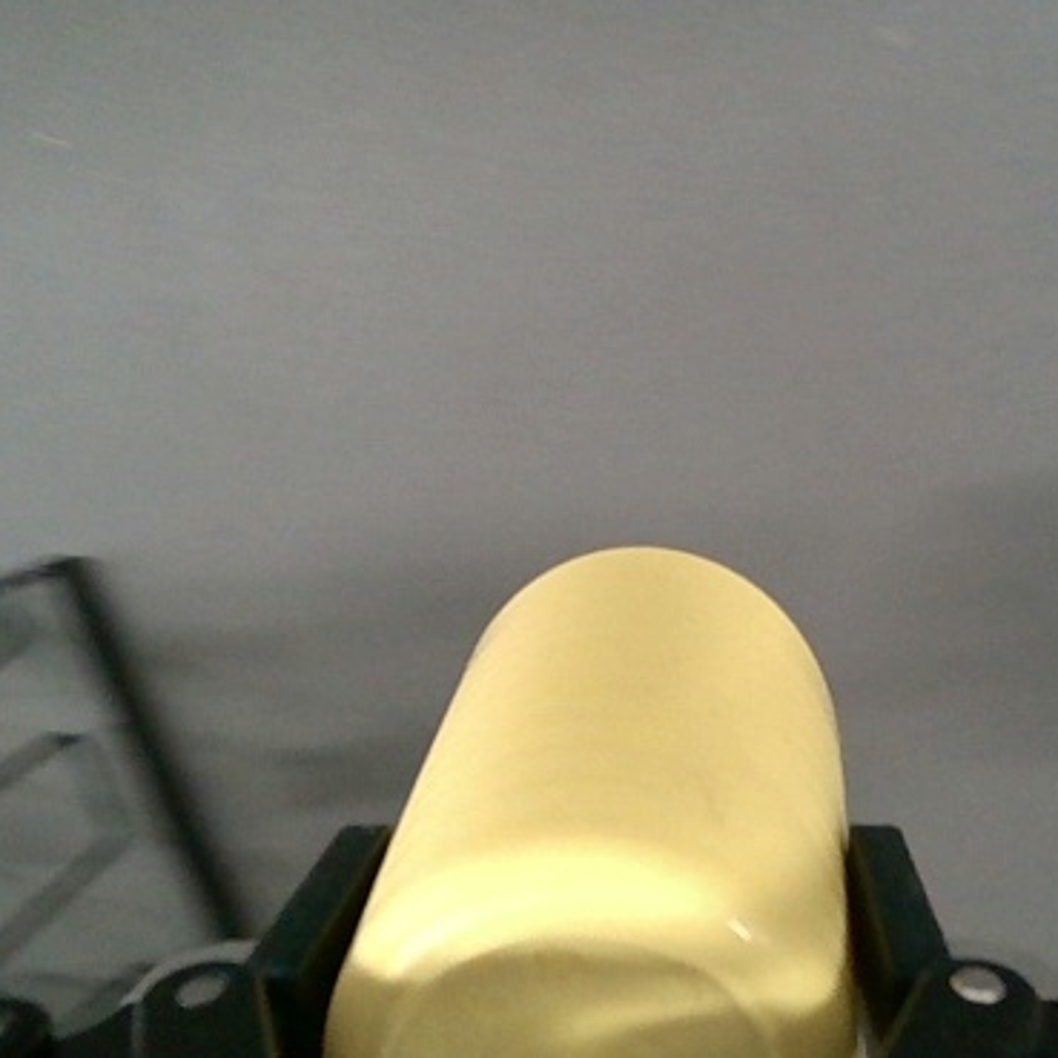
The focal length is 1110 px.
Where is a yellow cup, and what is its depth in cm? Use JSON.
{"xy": [594, 990], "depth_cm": 11.2}
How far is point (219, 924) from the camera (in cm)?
38.5
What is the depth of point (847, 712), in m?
0.335
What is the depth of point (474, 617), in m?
0.346
